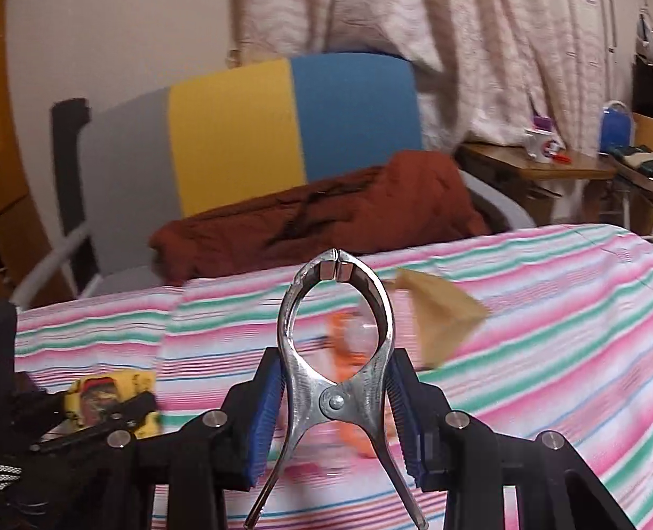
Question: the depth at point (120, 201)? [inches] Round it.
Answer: 35 inches

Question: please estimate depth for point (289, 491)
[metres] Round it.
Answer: 0.20 metres

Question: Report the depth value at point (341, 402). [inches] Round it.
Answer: 4 inches

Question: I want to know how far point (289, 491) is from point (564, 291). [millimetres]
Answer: 399 millimetres

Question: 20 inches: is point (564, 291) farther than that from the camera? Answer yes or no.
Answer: No

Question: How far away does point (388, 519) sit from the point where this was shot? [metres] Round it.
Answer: 0.17 metres

